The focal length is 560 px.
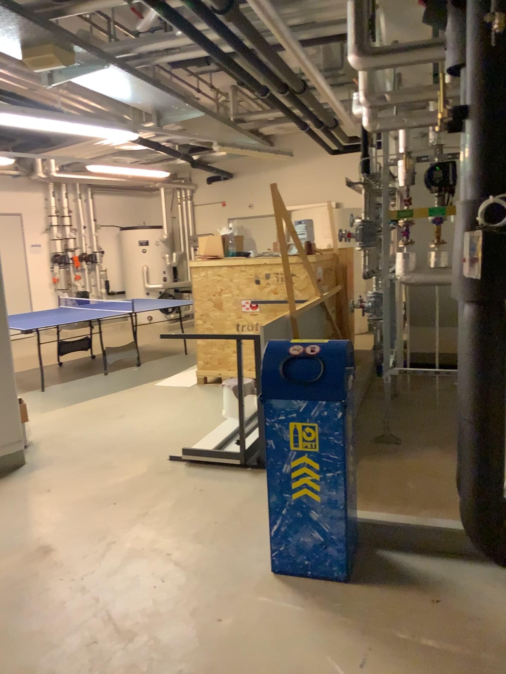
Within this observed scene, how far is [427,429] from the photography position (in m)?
4.32

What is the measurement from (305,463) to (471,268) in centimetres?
113

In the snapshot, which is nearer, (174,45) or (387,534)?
(387,534)

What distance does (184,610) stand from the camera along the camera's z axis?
2359mm

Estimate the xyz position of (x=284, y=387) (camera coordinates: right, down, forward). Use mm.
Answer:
(145, 254, 2467)

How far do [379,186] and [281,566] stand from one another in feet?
8.48

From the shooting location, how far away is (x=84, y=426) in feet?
15.7

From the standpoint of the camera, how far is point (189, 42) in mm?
4117

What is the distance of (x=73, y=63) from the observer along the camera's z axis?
13.0 feet

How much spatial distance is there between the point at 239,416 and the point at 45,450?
1517 millimetres

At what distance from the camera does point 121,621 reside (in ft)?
7.59

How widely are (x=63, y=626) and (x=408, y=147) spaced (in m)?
3.26

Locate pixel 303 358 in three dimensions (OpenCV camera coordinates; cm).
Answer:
(23, 13, 245)

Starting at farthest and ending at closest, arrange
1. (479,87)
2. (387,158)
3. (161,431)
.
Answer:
(161,431)
(387,158)
(479,87)

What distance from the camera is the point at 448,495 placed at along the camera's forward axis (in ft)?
10.6

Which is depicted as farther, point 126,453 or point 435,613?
point 126,453

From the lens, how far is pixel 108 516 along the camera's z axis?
3.20m

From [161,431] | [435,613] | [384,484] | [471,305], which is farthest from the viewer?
[161,431]

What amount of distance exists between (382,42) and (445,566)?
289 cm

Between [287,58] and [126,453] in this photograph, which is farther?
[126,453]

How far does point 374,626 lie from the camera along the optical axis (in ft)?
7.29

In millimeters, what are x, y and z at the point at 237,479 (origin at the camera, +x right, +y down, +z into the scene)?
(-97, 989, 3680)

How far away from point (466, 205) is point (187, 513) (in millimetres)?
2262
